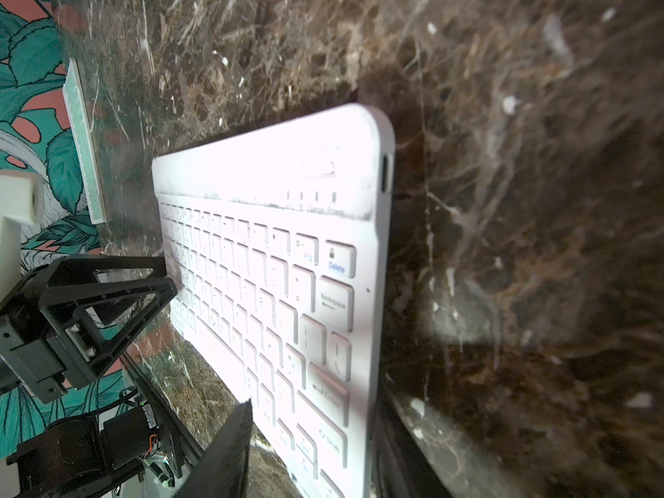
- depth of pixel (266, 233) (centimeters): 11.8
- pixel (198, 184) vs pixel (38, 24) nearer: pixel (198, 184)
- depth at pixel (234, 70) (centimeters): 14.5
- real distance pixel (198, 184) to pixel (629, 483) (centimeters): 20.4
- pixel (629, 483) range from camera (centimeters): 6.9
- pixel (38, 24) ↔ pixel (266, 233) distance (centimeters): 79.0
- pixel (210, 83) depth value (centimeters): 16.2
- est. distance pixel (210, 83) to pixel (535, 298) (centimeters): 18.3
